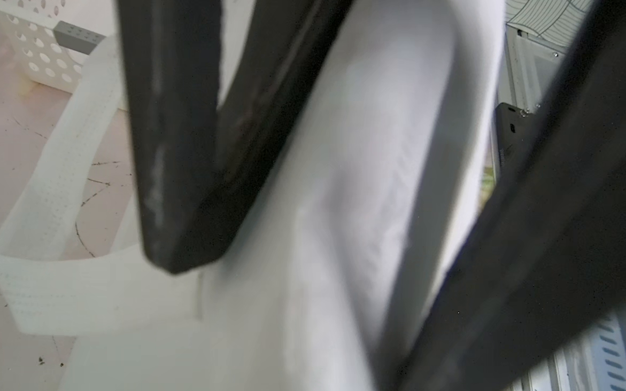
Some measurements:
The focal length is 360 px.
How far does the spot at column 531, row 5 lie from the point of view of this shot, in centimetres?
65.2 centimetres
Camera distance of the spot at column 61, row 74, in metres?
0.305 metres
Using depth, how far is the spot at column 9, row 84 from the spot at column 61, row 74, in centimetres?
6.1 centimetres
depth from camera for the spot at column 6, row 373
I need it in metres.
0.210 metres
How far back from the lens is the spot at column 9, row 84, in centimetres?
31.4 centimetres
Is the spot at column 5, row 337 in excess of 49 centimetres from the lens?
no
